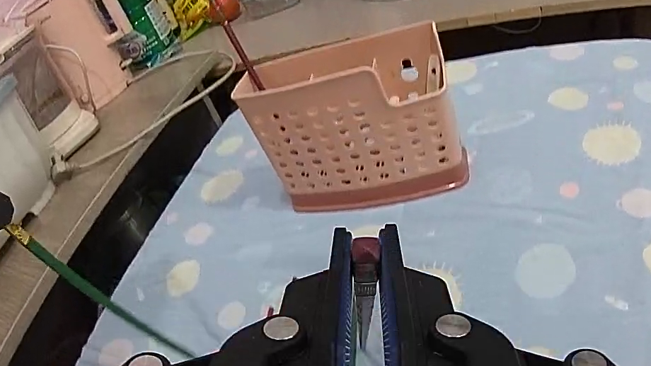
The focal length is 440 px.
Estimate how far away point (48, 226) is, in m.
0.462
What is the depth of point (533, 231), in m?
0.338
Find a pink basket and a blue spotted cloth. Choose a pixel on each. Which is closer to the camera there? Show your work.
Pink basket: at (348, 122), depth ~ 37.6 cm
Blue spotted cloth: at (615, 221), depth ~ 31.4 cm
Depths: 31.4 < 37.6
Closer: blue spotted cloth
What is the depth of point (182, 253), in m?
0.456
